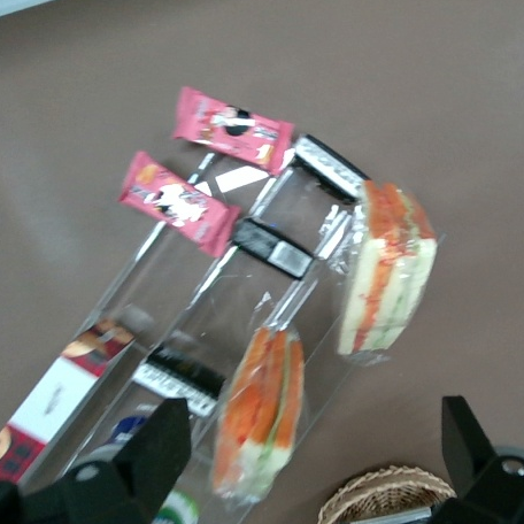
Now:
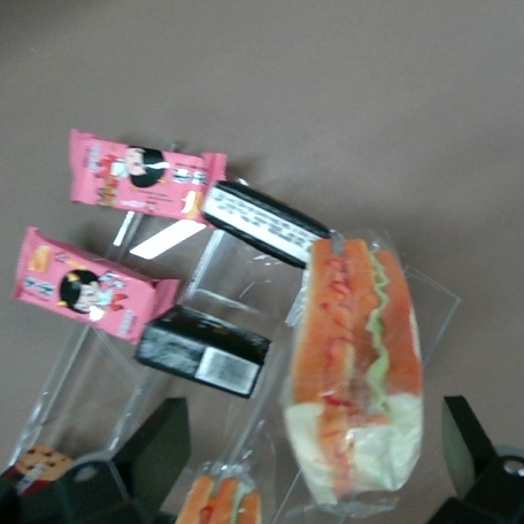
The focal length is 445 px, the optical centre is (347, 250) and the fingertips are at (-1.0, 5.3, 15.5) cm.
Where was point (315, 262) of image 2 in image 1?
[367, 190]
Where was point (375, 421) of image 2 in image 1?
[410, 254]
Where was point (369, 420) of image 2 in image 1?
[407, 254]
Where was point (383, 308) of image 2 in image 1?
[411, 213]
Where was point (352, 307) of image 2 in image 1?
[393, 211]
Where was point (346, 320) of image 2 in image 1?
[390, 215]
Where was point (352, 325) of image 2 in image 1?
[394, 218]
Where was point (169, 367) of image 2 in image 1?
[252, 250]
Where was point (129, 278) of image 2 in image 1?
[210, 198]
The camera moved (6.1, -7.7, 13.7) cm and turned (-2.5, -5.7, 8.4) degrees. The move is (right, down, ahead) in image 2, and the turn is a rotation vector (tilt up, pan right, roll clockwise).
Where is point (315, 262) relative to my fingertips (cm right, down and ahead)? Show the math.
Same point in image 1: (367, 190)
Lens distortion: small
Without the rotation = (367, 190) rotated by (2.5, 5.7, -8.4) degrees = (401, 164)
Disparity in y = 164 - 262 = -98 px
Pixels from centre = 164 - 250 = -86 px
Depth = (focal length * move down - pixels from centre * move ahead) / disparity = (445 * (-7.7) - (-86) * 13.7) / (-98) = (-3426.5 - (-1178.2)) / (-98) = -2248.3 / (-98) = 22.9 cm
Right of the camera = (x - centre x) * depth / focal length = (315 - 347) * 22.9 / 445 = -1.6 cm
Down from the camera = (y - centre y) * depth / focal length = (262 - 250) * 22.9 / 445 = 0.6 cm
Offset = (right, down, depth) - fingertips = (-1.6, 0.6, 22.9) - (-1.0, 5.3, 15.5) = (-0.6, -4.7, 7.4) cm
If I closed now, would that point be between the fingertips? no
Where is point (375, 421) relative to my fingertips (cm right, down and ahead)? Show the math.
Same point in image 1: (410, 254)
Lens distortion: small
Without the rotation = (410, 254) rotated by (2.5, 5.7, -8.4) degrees = (454, 222)
Disparity in y = 222 - 421 = -199 px
Pixels from centre = 222 - 250 = -28 px
Depth = (focal length * move down - pixels from centre * move ahead) / disparity = (445 * (-7.7) - (-28) * 13.7) / (-199) = (-3426.5 - (-383.6)) / (-199) = -3042.9 / (-199) = 15.3 cm
Right of the camera = (x - centre x) * depth / focal length = (375 - 347) * 15.3 / 445 = 1.0 cm
Down from the camera = (y - centre y) * depth / focal length = (421 - 250) * 15.3 / 445 = 5.9 cm
Offset = (right, down, depth) - fingertips = (1.0, 5.9, 15.3) - (-1.0, 5.3, 15.5) = (2.0, 0.6, -0.2) cm
If I closed now, would that point be between the fingertips? yes
